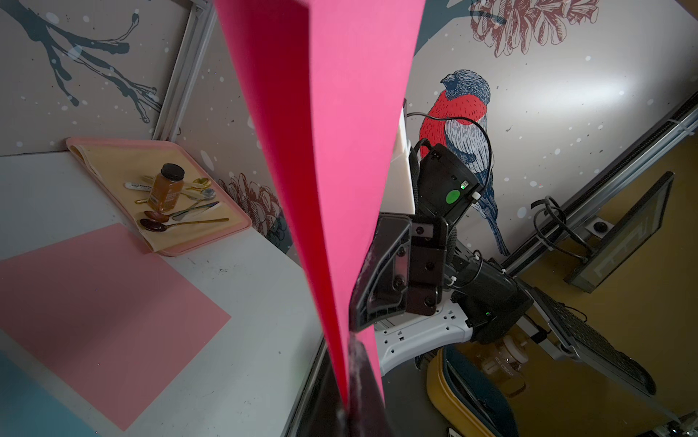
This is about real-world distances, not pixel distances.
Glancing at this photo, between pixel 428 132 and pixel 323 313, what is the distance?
628mm

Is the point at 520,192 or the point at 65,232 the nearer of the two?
the point at 65,232

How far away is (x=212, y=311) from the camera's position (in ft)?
1.616

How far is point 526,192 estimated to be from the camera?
0.610 meters

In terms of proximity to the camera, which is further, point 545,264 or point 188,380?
point 545,264

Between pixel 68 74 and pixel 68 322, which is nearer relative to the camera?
pixel 68 322

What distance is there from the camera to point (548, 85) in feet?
1.760

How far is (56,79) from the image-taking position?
50.8 centimetres

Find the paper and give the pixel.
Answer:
(332, 151)

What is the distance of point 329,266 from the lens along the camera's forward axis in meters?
0.063

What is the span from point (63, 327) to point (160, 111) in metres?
0.621

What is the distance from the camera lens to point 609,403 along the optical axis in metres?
0.728

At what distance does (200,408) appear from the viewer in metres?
0.376

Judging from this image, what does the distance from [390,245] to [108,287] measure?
1.693 ft

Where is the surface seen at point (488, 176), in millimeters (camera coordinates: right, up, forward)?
(343, 84, 595)

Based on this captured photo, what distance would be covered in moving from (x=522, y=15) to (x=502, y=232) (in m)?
0.459

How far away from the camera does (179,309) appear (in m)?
0.459

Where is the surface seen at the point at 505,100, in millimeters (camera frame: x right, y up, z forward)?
(363, 243, 563)
